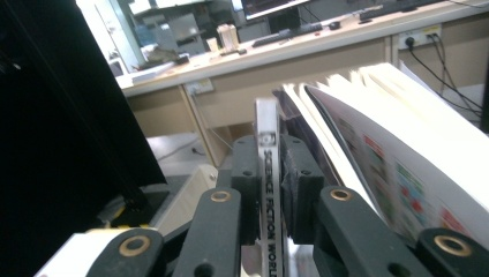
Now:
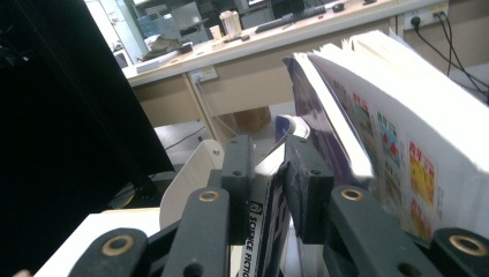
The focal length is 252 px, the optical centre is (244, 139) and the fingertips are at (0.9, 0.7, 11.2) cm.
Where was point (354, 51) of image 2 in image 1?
[366, 86]
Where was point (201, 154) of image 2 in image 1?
[197, 178]
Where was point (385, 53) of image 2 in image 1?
[401, 92]
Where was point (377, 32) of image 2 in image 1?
[388, 66]
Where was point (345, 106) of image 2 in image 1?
[352, 145]
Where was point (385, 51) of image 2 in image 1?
[401, 89]
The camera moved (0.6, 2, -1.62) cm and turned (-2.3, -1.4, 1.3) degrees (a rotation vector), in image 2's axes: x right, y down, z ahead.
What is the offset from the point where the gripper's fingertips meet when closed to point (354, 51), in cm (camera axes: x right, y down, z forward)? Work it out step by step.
Match in image 1: (366, 86)
Lens distortion: small
Without the rotation = (366, 86) rotated by (2.3, 1.4, -1.3) degrees = (374, 72)
Shift in y = 72 - 51 = 21 px
Pixels from centre = 72 - 139 = -67 px
Depth = (focal length * move down - pixels from centre * move ahead) / shift = (252 * 2 - (-67) * (-1.62)) / 21 = (504 - 108.54) / 21 = 395.46 / 21 = 18.8 cm
Right of the camera = (x - centre x) * depth / focal length = (354 - 244) * 18.8 / 252 = 8.2 cm
Down from the camera = (y - centre y) * depth / focal length = (51 - 139) * 18.8 / 252 = -6.6 cm
From the fingertips = (right, down, depth) - fingertips = (8.2, -6.6, 18.8) - (0.9, 0.7, 11.2) = (7.3, -7.3, 7.6) cm
Between the fingers? no
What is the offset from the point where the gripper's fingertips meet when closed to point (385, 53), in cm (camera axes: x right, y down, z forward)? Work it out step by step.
Match in image 1: (401, 92)
Lens distortion: small
Without the rotation = (401, 92) rotated by (2.3, 1.4, -1.3) degrees = (410, 77)
Shift in x = 410 - 385 = 25 px
Pixels from centre = 410 - 244 = 166 px
Depth = (focal length * move right - pixels from centre * move ahead) / shift = (252 * 0.6 - 166 * (-1.62)) / 25 = (151.2 - (-268.92)) / 25 = 420.12 / 25 = 16.8 cm
Right of the camera = (x - centre x) * depth / focal length = (385 - 244) * 16.8 / 252 = 9.4 cm
Down from the camera = (y - centre y) * depth / focal length = (53 - 139) * 16.8 / 252 = -5.7 cm
From the fingertips = (right, down, depth) - fingertips = (9.4, -5.7, 16.8) - (0.9, 0.7, 11.2) = (8.5, -6.4, 5.6) cm
Between the fingers? no
